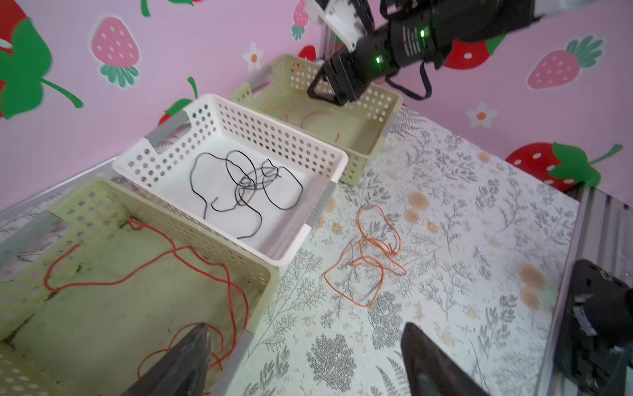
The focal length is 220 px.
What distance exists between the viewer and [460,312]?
324 mm

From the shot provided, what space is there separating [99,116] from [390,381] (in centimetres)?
61.2

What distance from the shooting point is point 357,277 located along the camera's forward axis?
1.115 ft

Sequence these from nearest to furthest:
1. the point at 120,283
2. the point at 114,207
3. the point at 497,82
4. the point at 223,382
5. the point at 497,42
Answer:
the point at 223,382 < the point at 120,283 < the point at 114,207 < the point at 497,42 < the point at 497,82

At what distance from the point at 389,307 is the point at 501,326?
0.163m

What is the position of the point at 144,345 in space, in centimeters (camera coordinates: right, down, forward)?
(-20.2, 16.0, 27.3)

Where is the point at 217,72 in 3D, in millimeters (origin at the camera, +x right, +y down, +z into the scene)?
(-208, -292, 511)

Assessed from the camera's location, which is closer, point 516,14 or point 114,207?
point 516,14

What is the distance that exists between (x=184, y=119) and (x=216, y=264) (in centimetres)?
24.5

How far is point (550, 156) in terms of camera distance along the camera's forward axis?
0.490 m

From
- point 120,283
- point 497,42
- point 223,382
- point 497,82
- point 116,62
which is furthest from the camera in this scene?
point 497,82

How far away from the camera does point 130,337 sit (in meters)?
0.277

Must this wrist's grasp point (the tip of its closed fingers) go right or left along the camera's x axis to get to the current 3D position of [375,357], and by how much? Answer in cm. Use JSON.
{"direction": "right", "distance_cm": 9.0}

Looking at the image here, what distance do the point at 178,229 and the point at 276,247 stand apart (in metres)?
0.138

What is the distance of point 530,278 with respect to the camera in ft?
1.177

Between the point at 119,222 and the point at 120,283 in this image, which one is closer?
the point at 120,283

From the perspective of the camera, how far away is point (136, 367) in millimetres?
262

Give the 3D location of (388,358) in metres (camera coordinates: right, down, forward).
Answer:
(0.106, 0.184, 0.288)

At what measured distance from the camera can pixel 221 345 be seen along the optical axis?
0.915ft

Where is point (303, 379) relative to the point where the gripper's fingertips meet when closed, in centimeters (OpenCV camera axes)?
(-0.3, 14.5, 17.7)

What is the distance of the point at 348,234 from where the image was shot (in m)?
0.376

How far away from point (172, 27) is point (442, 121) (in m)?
0.656

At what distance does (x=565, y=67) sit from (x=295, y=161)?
52.2 cm

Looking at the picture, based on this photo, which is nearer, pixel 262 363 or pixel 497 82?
pixel 262 363

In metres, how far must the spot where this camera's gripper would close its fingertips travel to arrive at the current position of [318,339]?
0.230

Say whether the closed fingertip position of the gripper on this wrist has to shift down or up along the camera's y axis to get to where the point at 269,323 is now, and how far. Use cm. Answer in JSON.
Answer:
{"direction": "down", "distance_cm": 9.5}

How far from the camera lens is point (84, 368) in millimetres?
258
